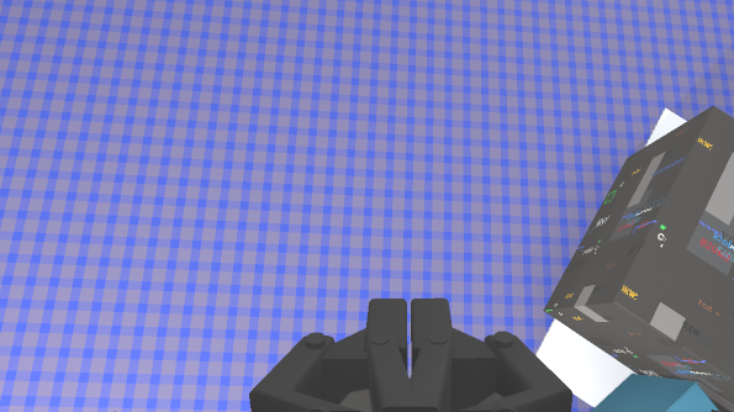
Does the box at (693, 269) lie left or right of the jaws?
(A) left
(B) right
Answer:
B
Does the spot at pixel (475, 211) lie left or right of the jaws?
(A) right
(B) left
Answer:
A
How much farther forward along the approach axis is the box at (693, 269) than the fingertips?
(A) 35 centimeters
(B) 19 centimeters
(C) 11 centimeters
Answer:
C
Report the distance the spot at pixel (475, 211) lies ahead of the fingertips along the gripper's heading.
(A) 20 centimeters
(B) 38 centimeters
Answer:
A
